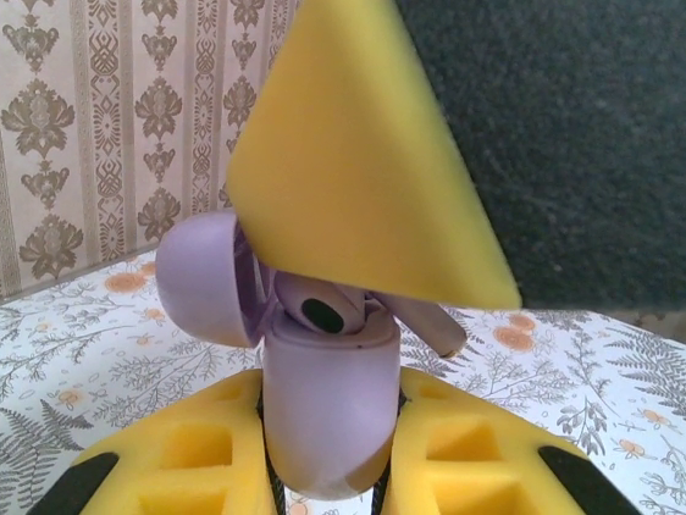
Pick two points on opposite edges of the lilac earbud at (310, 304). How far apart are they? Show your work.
Actual span ≈ 1.2 cm
Endpoints: (278, 297), (365, 316)
Apparent span = √((365 - 278)² + (316 - 297)²) = 89 px
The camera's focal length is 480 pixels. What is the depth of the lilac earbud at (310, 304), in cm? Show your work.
Depth = focal length × actual span / apparent span = 480 × 1.2 / 89 = 6.5 cm
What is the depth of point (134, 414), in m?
0.341
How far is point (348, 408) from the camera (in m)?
0.062
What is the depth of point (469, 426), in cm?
7.0
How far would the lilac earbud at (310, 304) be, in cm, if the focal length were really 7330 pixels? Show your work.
Depth = focal length × actual span / apparent span = 7330 × 1.2 / 89 = 98.8 cm
